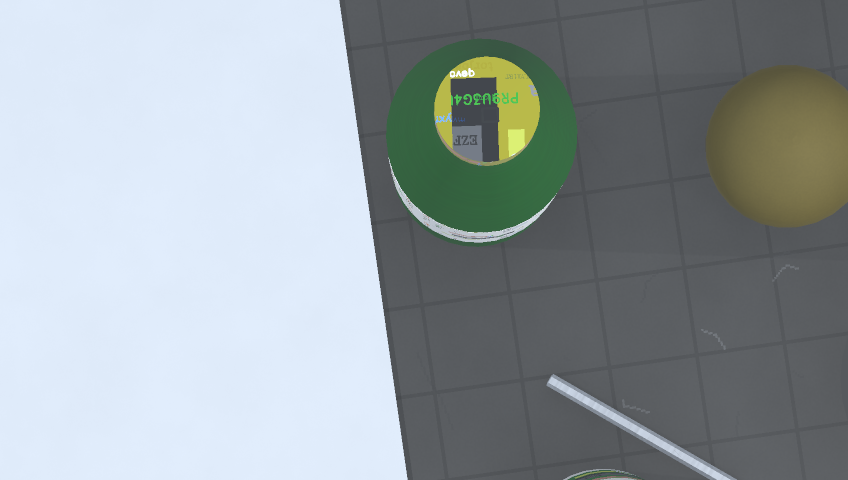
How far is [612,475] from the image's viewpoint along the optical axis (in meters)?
1.04

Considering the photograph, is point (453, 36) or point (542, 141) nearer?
point (542, 141)

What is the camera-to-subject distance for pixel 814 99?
106.6 centimetres

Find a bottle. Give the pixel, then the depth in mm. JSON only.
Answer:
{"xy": [480, 141], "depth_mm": 886}

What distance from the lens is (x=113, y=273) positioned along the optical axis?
1981mm

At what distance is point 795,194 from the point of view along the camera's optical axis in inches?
41.99

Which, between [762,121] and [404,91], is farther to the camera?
[762,121]

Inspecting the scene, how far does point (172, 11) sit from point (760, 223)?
950 mm

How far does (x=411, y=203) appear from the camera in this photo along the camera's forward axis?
1.01 meters

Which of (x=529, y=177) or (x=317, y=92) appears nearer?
(x=529, y=177)

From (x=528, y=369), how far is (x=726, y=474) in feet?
0.26

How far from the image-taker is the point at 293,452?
1.98m

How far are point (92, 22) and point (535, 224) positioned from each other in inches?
36.07

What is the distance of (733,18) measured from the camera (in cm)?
112.0

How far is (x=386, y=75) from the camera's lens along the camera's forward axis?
1119 mm

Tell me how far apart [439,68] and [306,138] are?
1.03m

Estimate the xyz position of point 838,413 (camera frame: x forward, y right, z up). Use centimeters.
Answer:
(111.4, 14.8, -6.2)

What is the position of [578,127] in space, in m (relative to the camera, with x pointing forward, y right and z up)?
(1.118, 0.055, 0.040)
